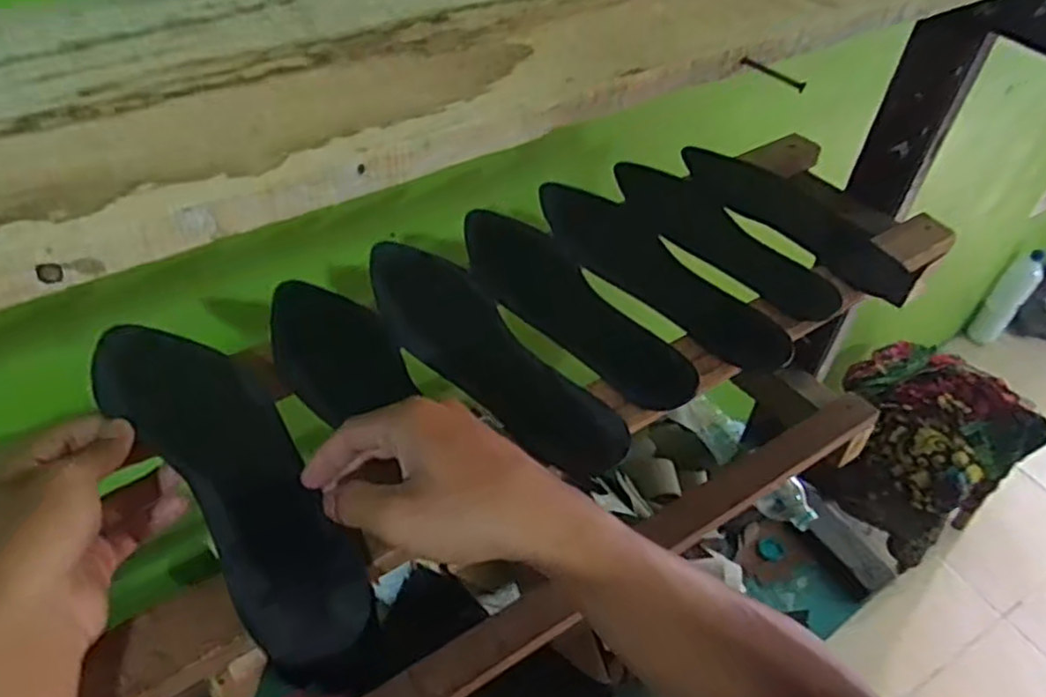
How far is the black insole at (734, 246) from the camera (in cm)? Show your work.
Edges: (618, 164), (826, 319)
True span ≈ 22.1 cm
Apparent span = √((826 - 618)² + (319 - 164)²) = 259 px
Focal length ≈ 710 px
Depth = focal length · true span / apparent span = 710 · 22.1 / 259 = 60.6 cm
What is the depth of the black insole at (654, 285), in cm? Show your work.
Edges: (539, 188), (776, 369)
True span ≈ 23.5 cm
Apparent span = √((776 - 539)² + (369 - 188)²) = 298 px
Depth = focal length · true span / apparent span = 710 · 23.5 / 298 = 56.0 cm
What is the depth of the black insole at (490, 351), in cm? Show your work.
Edges: (372, 248), (607, 471)
True span ≈ 22.3 cm
Apparent span = √((607 - 372)² + (471 - 248)²) = 324 px
Depth = focal length · true span / apparent span = 710 · 22.3 / 324 = 48.9 cm
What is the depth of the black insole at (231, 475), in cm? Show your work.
Edges: (131, 324), (350, 649)
True span ≈ 21.1 cm
Apparent span = √((350 - 131)² + (649 - 324)²) = 392 px
Depth = focal length · true span / apparent span = 710 · 21.1 / 392 = 38.2 cm
